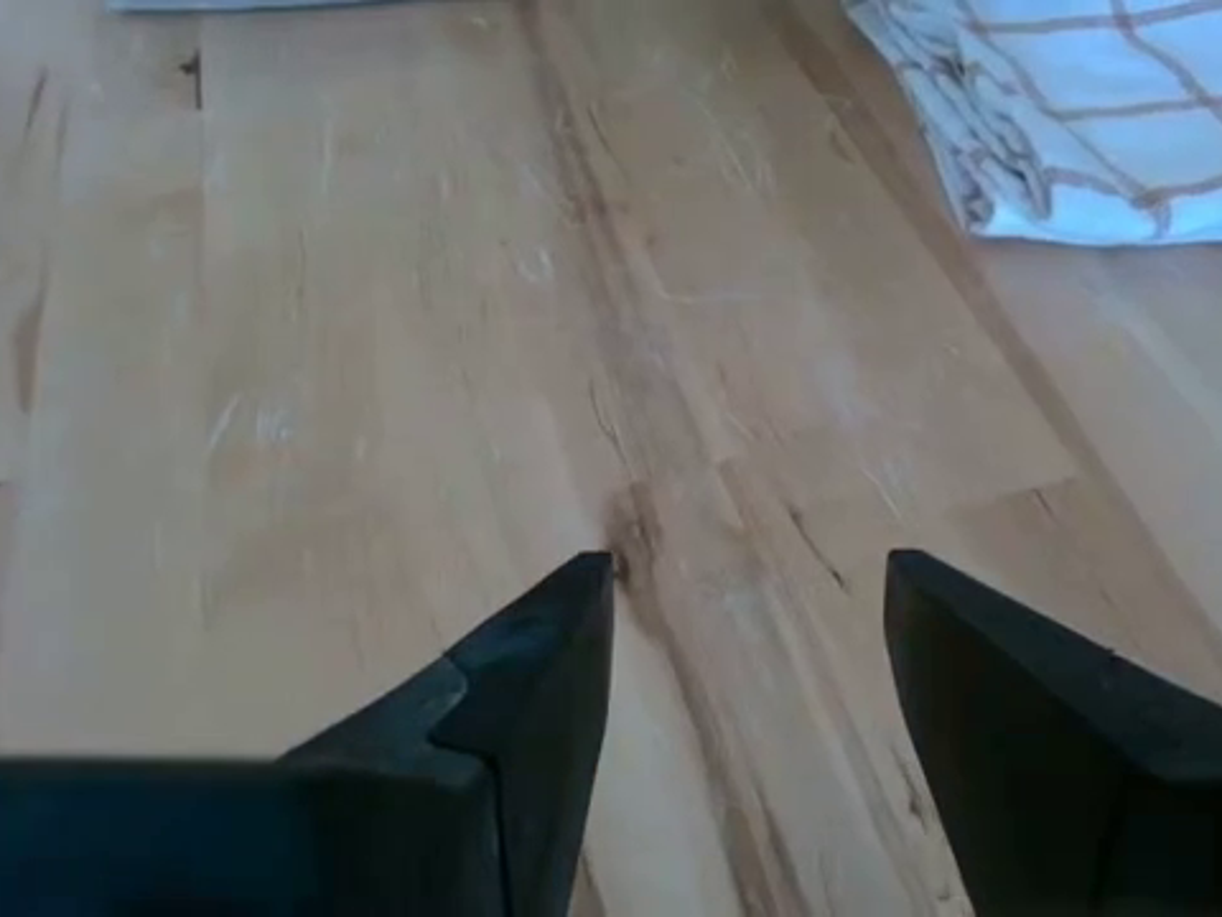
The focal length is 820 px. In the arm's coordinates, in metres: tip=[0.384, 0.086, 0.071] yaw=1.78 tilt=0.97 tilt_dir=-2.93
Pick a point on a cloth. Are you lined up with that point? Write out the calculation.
Cloth: at (1146, 123)
Where the gripper would land if lowered straight down: (721, 762)
Offset right in the picture ≈ 0.160 m
Offset up in the picture ≈ 0.224 m
Picture right, in the arm's axes = (cos(yaw), sin(yaw)) = (cos(1.78), sin(1.78)) = (-0.208, 0.978)
Picture up, in the arm's axes = (-sin(yaw), cos(yaw)) = (-0.978, -0.208)
Move = offset right × picture right + offset up × picture up = 0.160 × (-0.208, 0.978) + 0.224 × (-0.978, -0.208) = (-0.252, 0.110) m
Target = tip + move = (0.384, 0.086) + (-0.252, 0.110) = (0.132, 0.196) m
Distance to move = √((-0.252)² + 0.110²) = 0.275 m
Lined up (within 0.02 m)? 0.275 ≥ 0.02, so no
